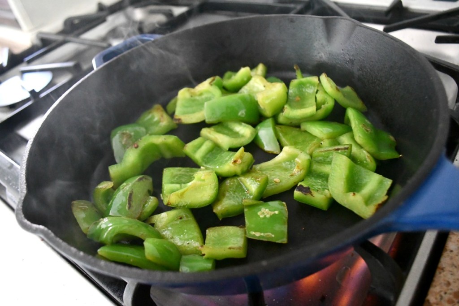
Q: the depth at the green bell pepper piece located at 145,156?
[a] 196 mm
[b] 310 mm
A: b
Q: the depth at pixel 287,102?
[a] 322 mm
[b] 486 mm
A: a
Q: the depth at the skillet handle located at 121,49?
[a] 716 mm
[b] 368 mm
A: b
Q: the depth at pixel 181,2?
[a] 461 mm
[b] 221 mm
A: a
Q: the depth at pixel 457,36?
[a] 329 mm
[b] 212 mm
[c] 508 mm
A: a
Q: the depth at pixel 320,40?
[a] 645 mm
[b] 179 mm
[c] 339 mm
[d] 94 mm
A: c
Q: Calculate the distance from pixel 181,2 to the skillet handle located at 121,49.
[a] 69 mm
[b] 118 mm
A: b
